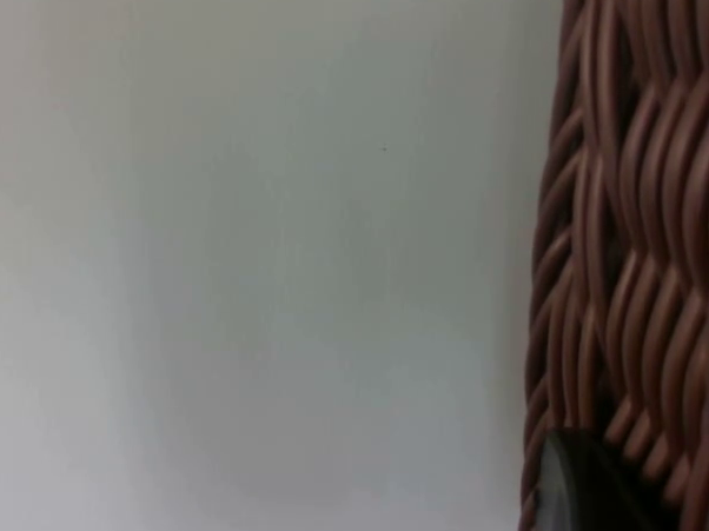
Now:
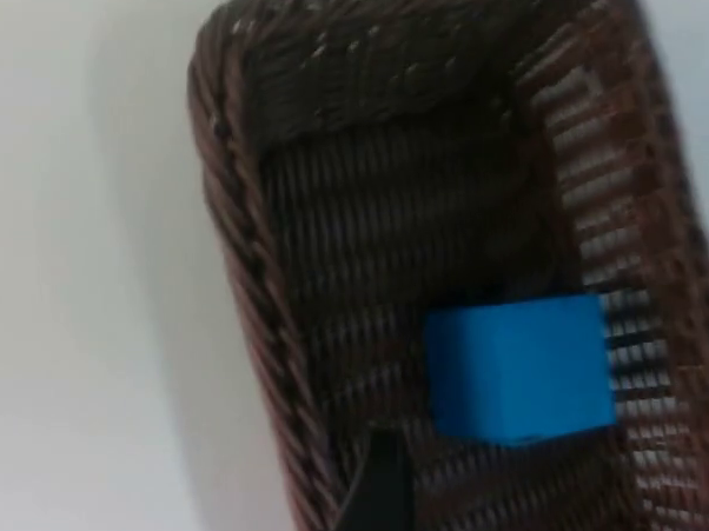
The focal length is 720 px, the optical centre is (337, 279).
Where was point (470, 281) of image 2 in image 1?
out of view
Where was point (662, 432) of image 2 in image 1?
out of view
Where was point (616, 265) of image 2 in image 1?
out of view
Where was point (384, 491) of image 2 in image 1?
on the gripper
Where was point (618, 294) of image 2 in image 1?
out of view
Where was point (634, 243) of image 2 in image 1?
out of view
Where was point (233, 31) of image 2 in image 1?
out of view
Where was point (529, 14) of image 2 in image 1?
out of view
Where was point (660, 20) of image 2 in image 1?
out of view
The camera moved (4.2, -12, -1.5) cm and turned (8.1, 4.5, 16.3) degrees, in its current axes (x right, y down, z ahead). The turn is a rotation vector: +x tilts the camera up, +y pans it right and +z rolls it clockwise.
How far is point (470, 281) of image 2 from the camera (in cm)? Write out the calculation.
Same point in image 1: out of view, so can't triangulate
Depth by eye ≈ 32.7 cm
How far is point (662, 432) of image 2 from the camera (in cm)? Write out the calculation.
Same point in image 1: out of view, so can't triangulate
Depth by eye ≈ 31.6 cm
